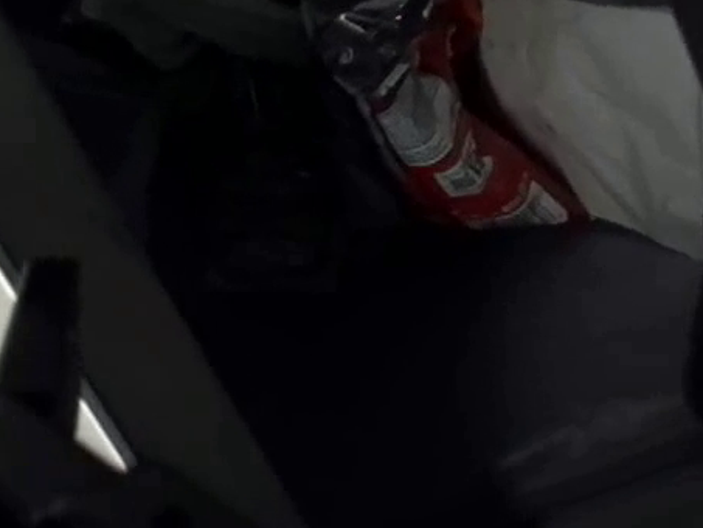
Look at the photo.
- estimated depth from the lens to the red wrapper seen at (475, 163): 50.1 cm
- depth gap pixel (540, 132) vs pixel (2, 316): 26.8 cm
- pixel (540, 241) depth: 55.6 cm
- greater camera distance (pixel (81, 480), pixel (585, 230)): pixel (585, 230)
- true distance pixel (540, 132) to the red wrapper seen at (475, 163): 3.1 cm
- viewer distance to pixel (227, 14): 53.7 cm
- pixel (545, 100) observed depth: 49.0 cm
